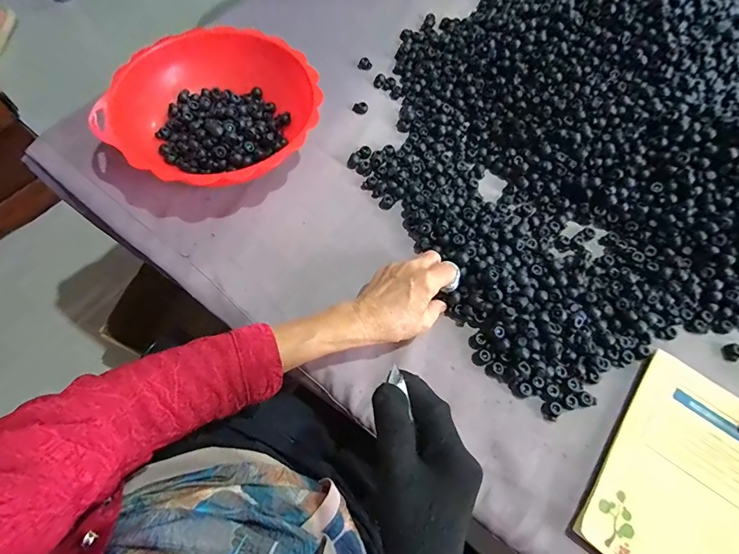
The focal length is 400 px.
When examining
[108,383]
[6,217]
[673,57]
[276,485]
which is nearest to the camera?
[108,383]

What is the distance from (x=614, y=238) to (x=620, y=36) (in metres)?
0.270

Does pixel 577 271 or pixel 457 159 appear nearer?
pixel 577 271

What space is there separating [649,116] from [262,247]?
1.611ft

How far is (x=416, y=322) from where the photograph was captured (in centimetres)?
37.6

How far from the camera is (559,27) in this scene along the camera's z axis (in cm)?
53.9

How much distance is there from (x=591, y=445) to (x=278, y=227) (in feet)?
1.330

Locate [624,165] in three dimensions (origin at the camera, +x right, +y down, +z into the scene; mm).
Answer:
(307, -136, 493)

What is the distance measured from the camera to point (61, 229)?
1061 millimetres

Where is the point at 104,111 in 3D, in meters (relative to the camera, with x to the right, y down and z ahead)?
(-0.306, -0.190, 0.441)

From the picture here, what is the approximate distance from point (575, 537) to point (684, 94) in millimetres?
512

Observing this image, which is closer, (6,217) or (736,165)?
(736,165)

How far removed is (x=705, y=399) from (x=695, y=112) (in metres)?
0.326

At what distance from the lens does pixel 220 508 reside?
0.313m

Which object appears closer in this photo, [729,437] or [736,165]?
[729,437]

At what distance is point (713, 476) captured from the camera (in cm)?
38.4

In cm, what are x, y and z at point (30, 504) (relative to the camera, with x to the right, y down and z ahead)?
(-18.4, 12.3, 21.1)

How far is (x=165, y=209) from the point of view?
0.474 metres

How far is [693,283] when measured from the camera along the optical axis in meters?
0.464

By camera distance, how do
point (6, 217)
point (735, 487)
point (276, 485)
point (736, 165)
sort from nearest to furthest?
1. point (276, 485)
2. point (735, 487)
3. point (736, 165)
4. point (6, 217)

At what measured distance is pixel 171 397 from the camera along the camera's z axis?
300mm

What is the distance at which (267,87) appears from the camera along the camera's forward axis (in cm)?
53.2

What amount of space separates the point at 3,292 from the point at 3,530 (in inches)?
45.49
